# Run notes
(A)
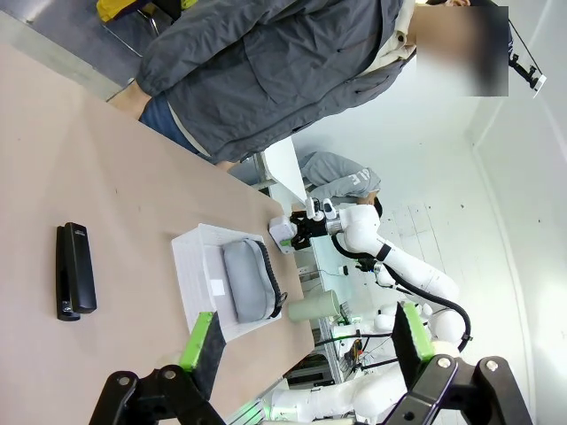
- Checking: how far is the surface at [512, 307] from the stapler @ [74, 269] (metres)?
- 3.93 metres
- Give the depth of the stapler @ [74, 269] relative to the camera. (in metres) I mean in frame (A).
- 0.32 metres
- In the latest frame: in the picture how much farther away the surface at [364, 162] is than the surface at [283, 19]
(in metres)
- 3.30 metres
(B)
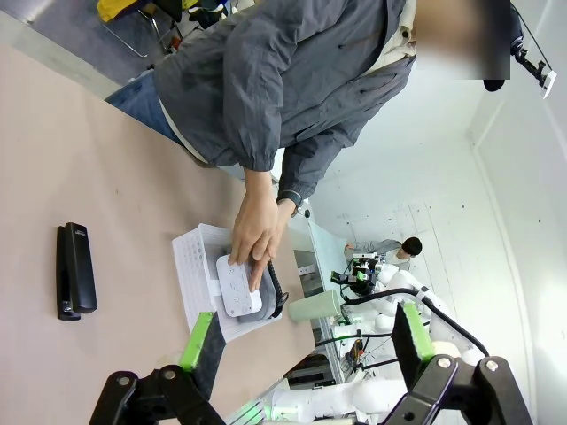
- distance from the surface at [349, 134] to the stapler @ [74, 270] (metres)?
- 0.77 metres
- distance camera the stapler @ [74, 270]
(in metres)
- 0.31 metres
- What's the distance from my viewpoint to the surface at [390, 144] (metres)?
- 3.53 metres
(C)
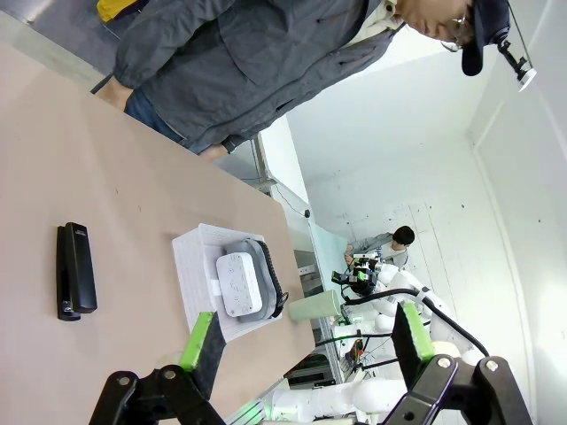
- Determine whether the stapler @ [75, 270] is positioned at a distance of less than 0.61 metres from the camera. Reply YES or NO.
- YES
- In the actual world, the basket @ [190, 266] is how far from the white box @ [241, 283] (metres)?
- 0.14 metres
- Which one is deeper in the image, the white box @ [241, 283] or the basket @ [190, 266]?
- The white box
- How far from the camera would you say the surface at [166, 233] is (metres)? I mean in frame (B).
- 0.58 metres
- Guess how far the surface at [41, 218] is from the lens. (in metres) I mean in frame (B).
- 0.33 metres
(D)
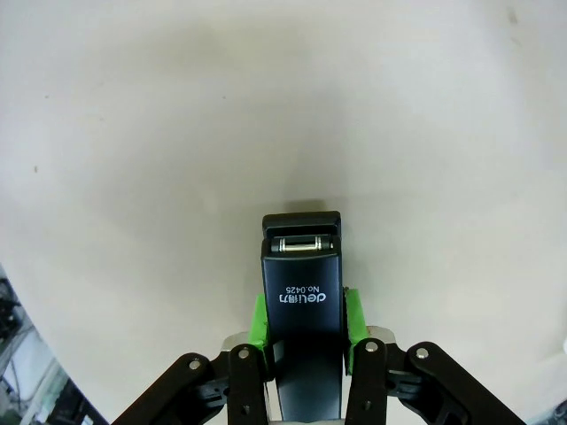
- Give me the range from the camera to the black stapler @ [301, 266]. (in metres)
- 0.11 metres
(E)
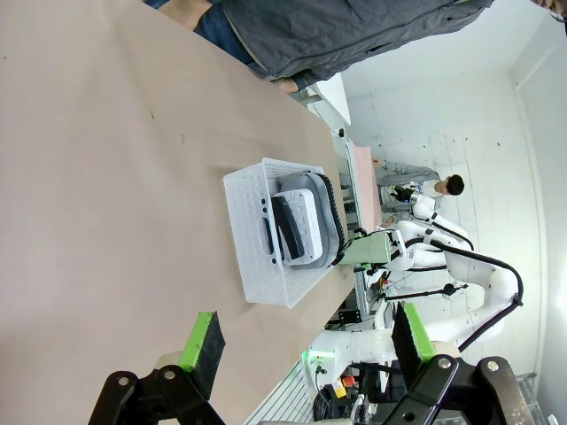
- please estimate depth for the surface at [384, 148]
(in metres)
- 3.49 metres
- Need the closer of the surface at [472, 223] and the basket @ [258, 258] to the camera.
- The basket @ [258, 258]
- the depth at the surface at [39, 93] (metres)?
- 0.21 metres
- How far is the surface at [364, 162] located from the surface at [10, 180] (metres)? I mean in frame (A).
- 3.91 metres
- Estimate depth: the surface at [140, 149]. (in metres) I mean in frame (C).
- 0.57 metres
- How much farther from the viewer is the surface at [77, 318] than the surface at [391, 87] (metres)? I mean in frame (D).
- 0.06 metres
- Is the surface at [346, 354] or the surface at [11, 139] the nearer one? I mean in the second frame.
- The surface at [11, 139]
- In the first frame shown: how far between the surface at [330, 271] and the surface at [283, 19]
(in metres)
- 1.85 metres
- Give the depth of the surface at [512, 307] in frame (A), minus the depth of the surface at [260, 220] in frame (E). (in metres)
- 2.43 metres
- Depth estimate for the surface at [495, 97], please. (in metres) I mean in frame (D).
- 0.12 metres
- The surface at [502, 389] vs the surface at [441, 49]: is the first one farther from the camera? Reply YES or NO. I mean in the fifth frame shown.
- NO
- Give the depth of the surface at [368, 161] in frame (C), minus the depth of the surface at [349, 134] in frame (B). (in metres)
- 2.96 metres
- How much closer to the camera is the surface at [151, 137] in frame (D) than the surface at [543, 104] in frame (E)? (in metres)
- 2.16 metres
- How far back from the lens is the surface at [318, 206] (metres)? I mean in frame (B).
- 3.98 metres
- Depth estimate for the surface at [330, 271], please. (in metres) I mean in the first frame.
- 2.23 metres
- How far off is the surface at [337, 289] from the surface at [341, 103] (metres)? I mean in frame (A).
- 1.69 metres
